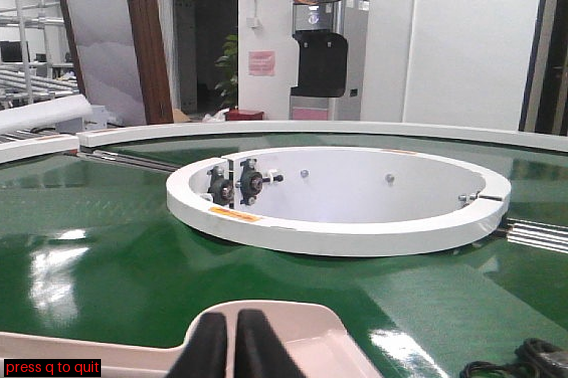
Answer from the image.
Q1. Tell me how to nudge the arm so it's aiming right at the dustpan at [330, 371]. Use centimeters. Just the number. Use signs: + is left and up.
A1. -8.3, -19.2

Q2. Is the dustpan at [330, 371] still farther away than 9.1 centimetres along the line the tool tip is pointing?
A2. Yes

